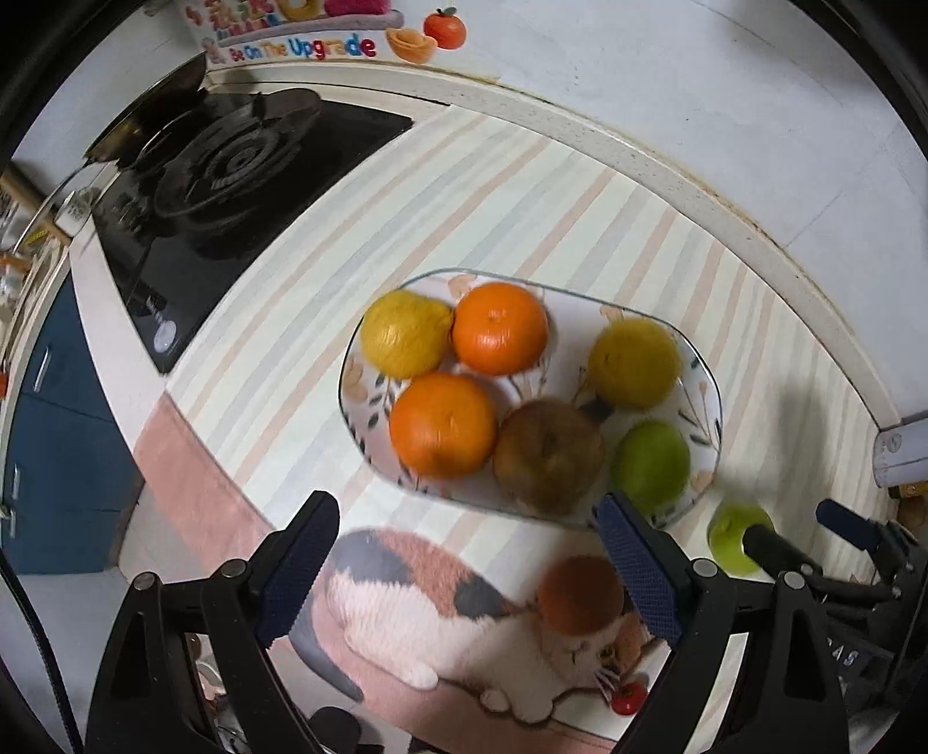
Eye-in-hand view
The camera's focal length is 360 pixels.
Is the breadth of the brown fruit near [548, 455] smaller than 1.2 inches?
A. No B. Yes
A. No
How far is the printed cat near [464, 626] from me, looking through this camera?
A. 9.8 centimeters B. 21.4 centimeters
B. 21.4 centimeters
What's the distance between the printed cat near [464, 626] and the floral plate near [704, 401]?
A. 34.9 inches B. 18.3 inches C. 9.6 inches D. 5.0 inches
C. 9.6 inches
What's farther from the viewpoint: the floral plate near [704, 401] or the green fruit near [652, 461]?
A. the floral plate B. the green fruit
A. the floral plate
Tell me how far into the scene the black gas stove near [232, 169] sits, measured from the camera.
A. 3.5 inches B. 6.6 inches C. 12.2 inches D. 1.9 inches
C. 12.2 inches
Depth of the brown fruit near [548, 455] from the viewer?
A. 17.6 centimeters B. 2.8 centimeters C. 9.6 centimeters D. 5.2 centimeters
A. 17.6 centimeters
